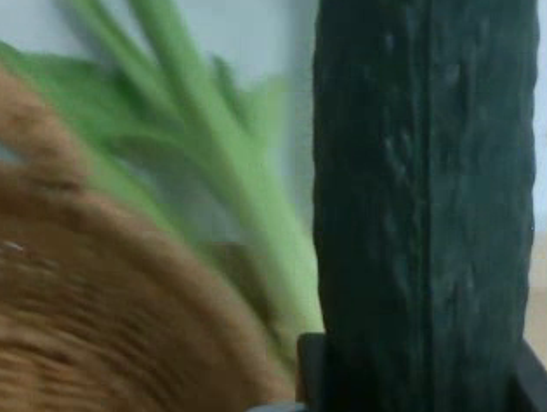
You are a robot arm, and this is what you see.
depth reading for the spot at pixel (209, 21) = 41.2 centimetres
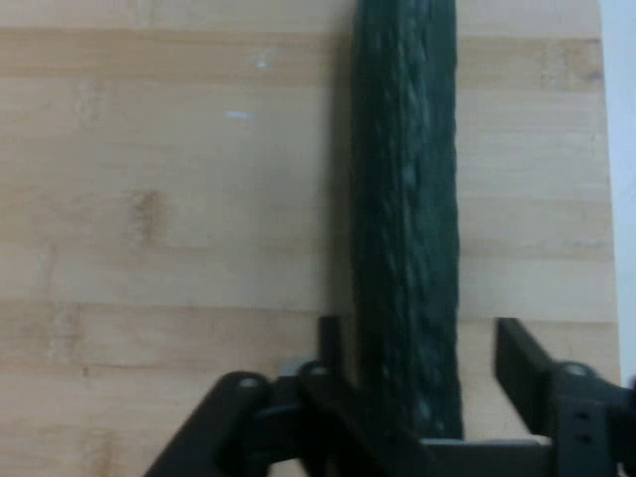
depth reading for the cucumber seen at (405, 198) = 19.3 centimetres
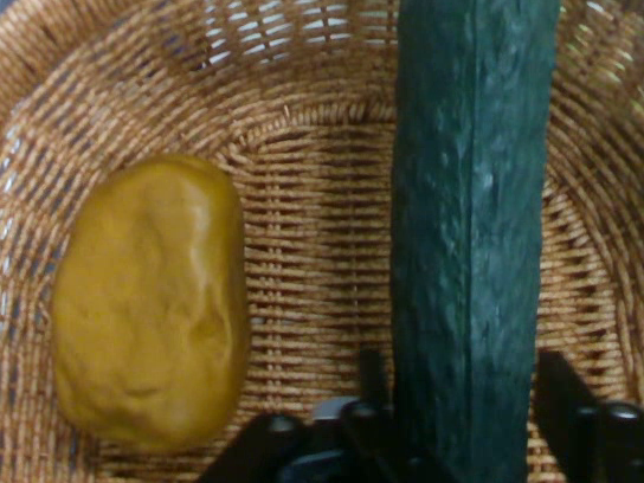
depth reading for the yellow-brown potato seen at (150, 300) = 20.6 centimetres
